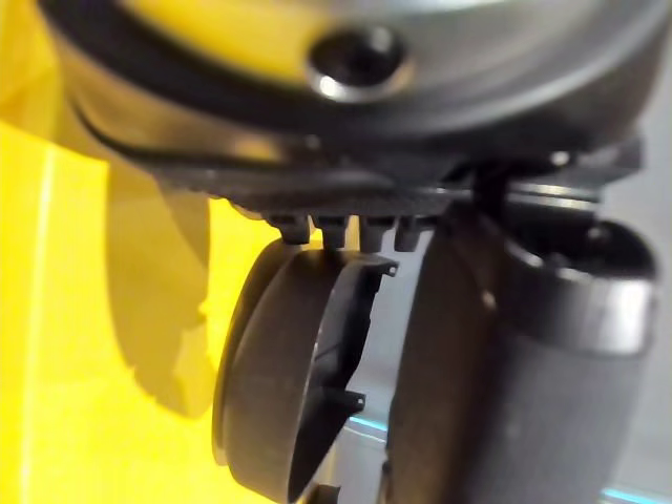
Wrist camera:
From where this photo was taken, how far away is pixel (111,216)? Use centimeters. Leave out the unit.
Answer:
7.8
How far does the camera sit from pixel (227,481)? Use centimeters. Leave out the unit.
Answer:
15.5
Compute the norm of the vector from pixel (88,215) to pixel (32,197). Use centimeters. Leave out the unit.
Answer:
1.2
